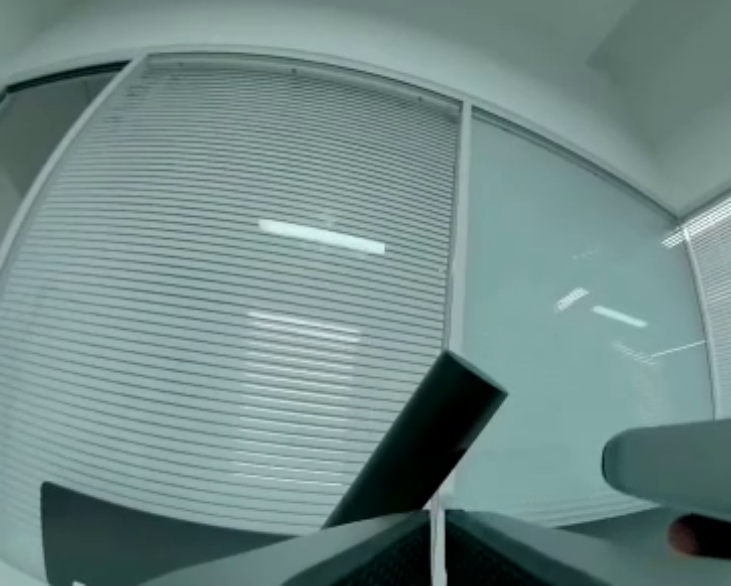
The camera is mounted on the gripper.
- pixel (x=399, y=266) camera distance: 757 mm.
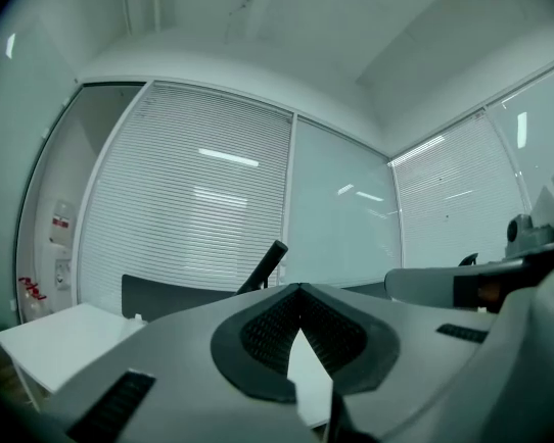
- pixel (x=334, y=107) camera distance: 1294 mm.
